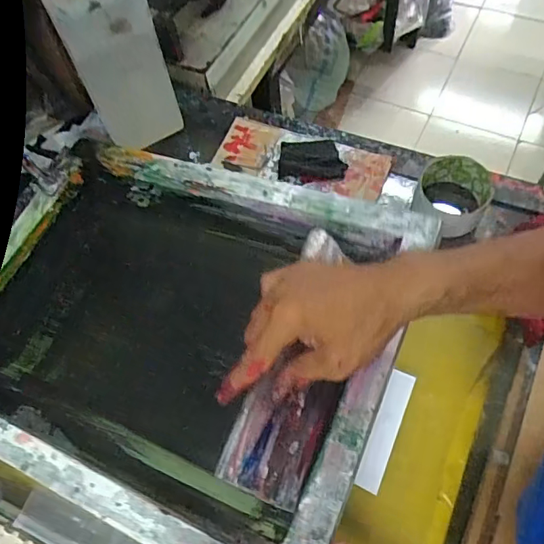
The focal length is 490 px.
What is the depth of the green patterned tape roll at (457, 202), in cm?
56.4
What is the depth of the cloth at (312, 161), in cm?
61.9
